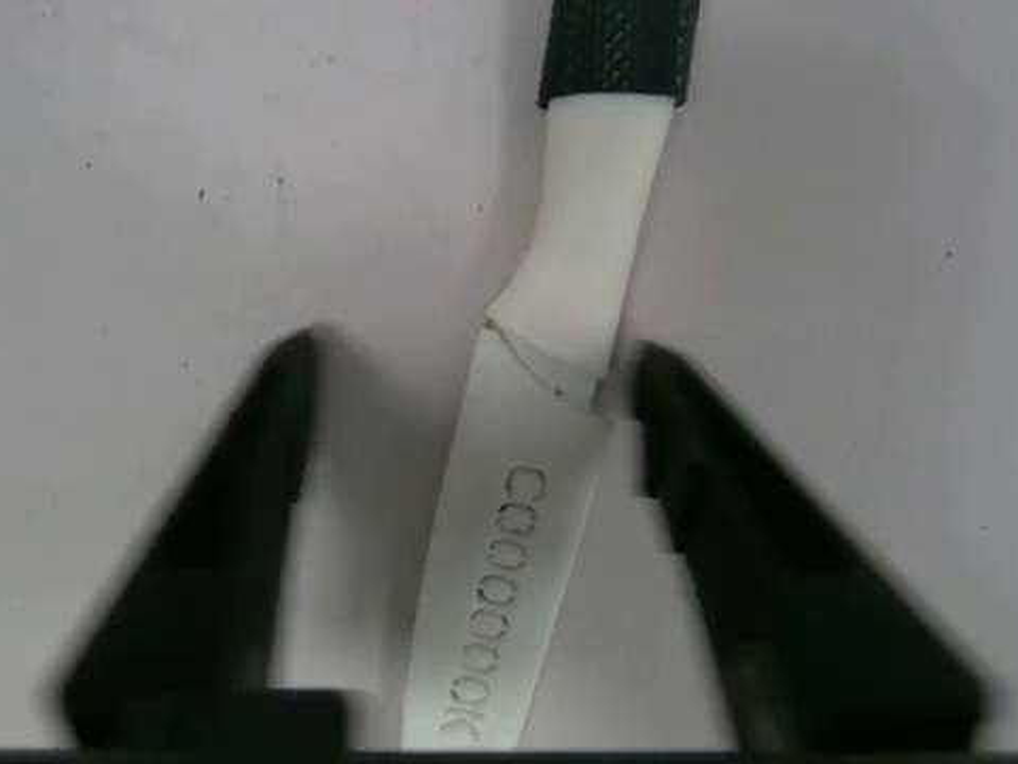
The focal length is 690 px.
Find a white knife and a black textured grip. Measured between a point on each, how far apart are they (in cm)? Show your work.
White knife: at (546, 512), depth ~ 12.5 cm
Black textured grip: at (624, 49), depth ~ 10.2 cm
Gap in the image plane ~ 7.3 cm
Depth gap = 12.5 - 10.2 = 2.3 cm
Total distance = sqrt(gap in the image plane**2 + depth gap**2) = sqrt(7.3**2 + 2.3**2) = 7.7 cm
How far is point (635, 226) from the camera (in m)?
0.114
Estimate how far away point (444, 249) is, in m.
0.123
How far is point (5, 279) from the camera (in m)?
0.123
